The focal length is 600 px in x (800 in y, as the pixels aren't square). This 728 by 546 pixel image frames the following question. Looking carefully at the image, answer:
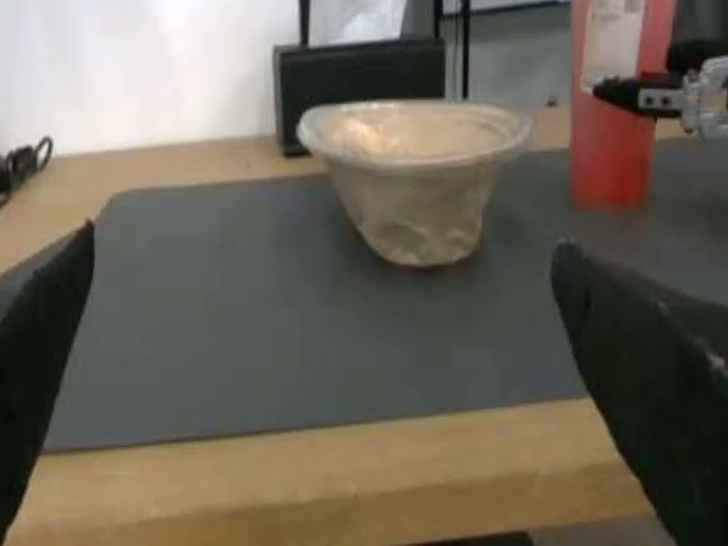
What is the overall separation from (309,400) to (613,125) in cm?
31.7

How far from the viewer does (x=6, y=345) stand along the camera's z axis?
8.6cm

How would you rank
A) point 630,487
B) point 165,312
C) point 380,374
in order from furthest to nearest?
point 165,312, point 380,374, point 630,487

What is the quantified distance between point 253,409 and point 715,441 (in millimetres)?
217

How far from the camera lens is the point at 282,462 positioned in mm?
253

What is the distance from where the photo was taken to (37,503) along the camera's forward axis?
0.747ft

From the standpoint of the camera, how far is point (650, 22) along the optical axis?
1.499 feet

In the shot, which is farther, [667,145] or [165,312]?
[667,145]

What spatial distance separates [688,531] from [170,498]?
190 mm

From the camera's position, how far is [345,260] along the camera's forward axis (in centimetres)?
42.6

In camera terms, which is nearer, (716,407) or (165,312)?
(716,407)

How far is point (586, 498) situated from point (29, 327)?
227 millimetres

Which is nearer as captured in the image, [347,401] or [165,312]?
[347,401]

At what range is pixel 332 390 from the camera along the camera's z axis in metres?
0.294

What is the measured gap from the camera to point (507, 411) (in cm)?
28.2

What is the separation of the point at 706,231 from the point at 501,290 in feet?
0.565

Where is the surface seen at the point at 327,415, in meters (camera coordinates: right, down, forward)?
(-0.018, 0.050, 0.277)

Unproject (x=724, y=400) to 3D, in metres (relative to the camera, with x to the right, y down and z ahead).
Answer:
(0.049, 0.013, 0.089)

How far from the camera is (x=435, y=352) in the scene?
32.3 cm

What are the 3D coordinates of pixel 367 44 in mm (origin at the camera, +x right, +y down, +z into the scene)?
(1, -204, 708)

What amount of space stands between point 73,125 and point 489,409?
724mm

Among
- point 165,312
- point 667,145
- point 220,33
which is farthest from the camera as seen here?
point 220,33

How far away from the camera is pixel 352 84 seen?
0.701 metres
